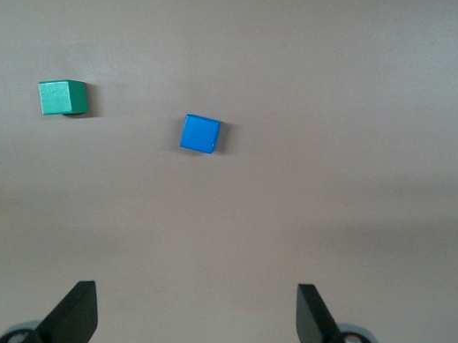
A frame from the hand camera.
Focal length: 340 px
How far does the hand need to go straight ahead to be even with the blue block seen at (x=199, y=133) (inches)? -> About 13.9 in.
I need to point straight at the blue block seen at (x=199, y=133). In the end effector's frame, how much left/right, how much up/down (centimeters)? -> 2.0 cm left, then 7.0 cm up.
